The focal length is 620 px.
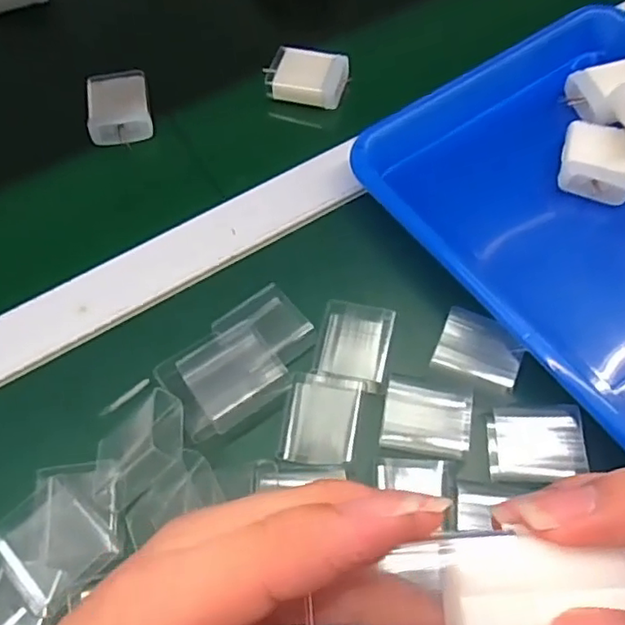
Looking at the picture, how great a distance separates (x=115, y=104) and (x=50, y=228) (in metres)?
0.102

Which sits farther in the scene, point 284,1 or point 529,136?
point 284,1

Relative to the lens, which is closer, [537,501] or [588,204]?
[537,501]

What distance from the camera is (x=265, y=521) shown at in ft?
0.339

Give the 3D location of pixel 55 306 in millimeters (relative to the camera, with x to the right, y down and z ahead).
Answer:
(-152, -4, 364)

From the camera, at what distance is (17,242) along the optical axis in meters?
0.445

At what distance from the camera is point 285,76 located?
433mm

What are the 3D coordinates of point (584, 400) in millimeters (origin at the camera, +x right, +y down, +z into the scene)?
(137, 44, 311)

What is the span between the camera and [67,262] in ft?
1.503

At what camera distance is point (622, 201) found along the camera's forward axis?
387 mm

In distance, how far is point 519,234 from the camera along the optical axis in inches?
15.55

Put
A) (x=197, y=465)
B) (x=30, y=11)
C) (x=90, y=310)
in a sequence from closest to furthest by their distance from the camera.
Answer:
(x=197, y=465)
(x=90, y=310)
(x=30, y=11)

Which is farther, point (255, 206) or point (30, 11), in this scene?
point (30, 11)

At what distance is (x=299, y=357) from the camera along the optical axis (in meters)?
0.335

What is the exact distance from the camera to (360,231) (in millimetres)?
388

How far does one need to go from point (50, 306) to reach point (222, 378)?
0.123 meters

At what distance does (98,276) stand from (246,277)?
0.089 m

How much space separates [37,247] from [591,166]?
0.383 meters

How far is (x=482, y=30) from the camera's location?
0.689 m

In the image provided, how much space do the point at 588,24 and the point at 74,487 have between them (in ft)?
1.466

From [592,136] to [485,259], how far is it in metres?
0.105

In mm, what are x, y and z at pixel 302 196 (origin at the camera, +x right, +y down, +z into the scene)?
(-7, -75, 398)

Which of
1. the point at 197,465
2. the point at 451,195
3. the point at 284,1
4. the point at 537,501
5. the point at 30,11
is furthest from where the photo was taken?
the point at 284,1
